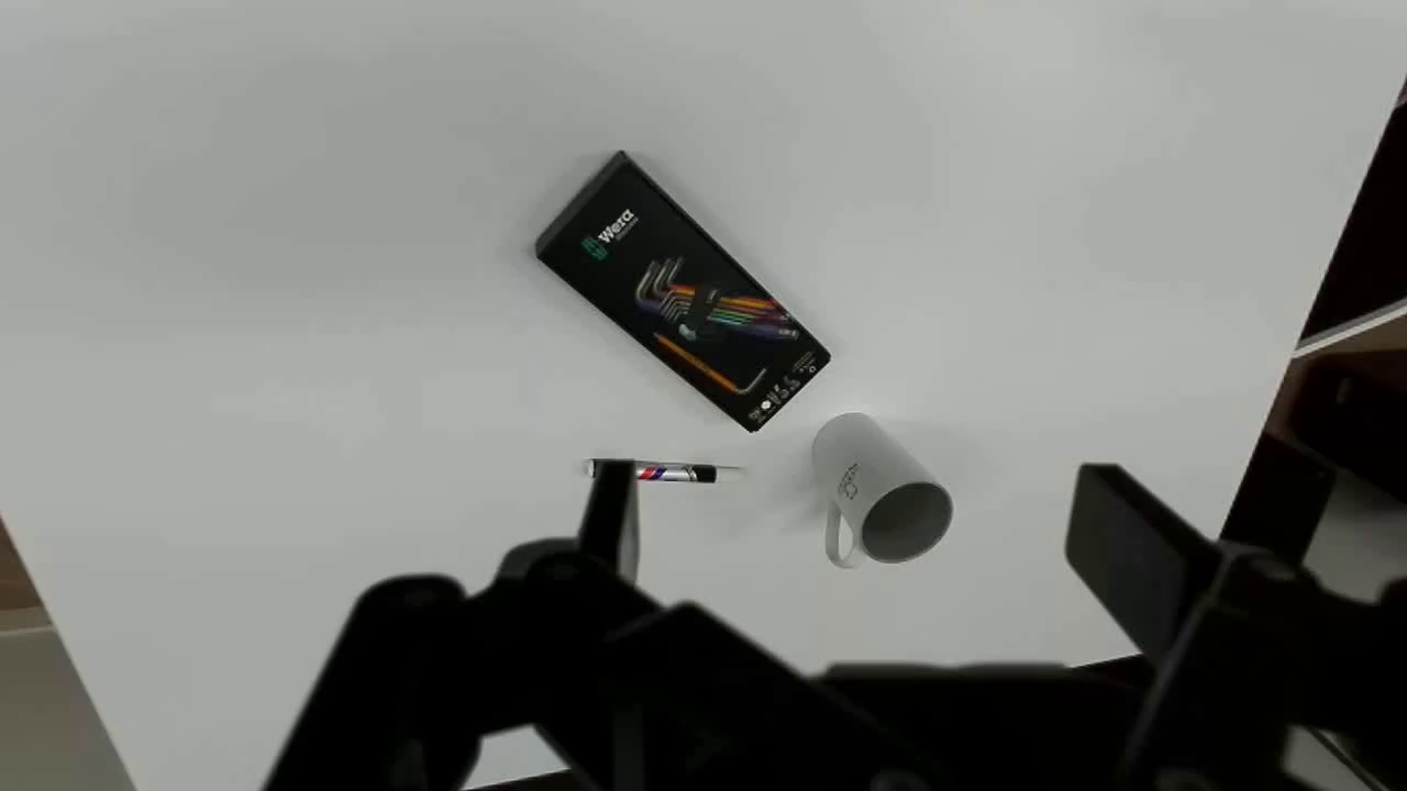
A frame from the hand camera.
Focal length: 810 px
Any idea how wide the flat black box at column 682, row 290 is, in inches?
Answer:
around 3.8 inches
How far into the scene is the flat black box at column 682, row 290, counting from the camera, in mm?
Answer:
around 617 millimeters
